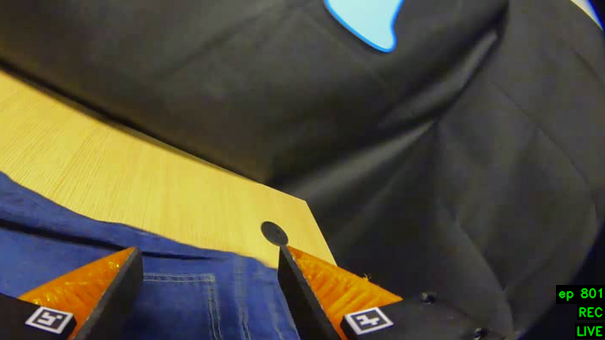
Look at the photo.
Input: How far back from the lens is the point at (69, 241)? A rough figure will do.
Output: 17 cm
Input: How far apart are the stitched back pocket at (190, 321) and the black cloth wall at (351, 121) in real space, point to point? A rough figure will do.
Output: 48 cm
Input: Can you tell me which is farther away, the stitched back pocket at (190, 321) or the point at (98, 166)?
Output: the point at (98, 166)
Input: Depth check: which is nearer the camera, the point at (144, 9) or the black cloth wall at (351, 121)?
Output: the point at (144, 9)
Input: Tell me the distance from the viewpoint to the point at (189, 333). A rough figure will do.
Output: 19 cm
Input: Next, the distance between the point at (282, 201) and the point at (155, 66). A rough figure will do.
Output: 39 cm
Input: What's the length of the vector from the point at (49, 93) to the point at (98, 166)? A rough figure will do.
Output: 18 cm
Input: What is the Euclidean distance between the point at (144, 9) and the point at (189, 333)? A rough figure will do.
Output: 41 cm
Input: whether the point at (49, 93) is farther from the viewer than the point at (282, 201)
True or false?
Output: false
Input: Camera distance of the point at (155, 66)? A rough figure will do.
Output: 30 cm
